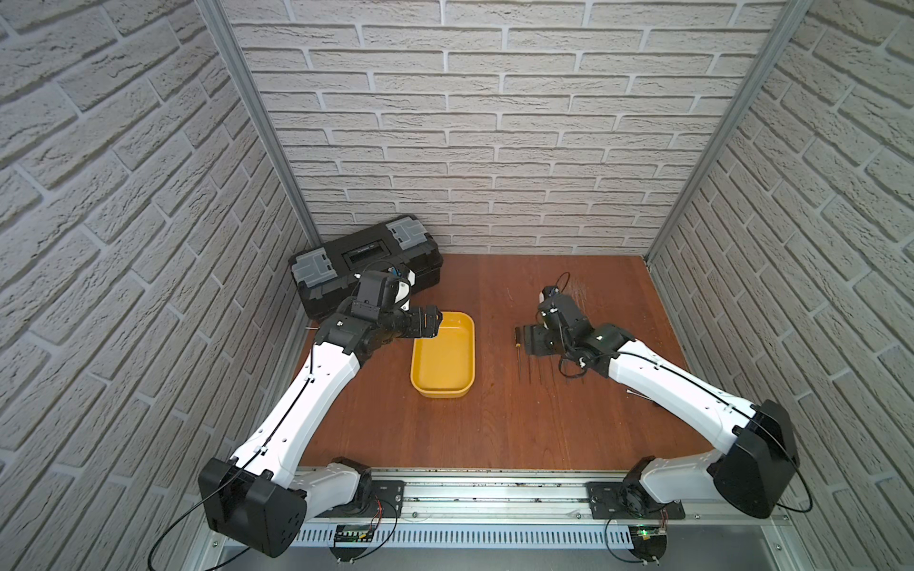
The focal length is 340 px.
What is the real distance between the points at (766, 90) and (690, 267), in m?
0.472
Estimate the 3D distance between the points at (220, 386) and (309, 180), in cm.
61.4
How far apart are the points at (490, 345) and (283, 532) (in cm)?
67.1
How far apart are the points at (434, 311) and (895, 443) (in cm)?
78.5
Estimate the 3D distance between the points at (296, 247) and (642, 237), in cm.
116.3
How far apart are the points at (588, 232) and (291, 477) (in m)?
1.085
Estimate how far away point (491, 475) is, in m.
0.818
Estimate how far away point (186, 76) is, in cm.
66.0
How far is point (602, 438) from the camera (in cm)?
84.6
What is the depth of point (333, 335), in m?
0.515
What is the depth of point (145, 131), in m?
0.569
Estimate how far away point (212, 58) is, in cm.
73.5
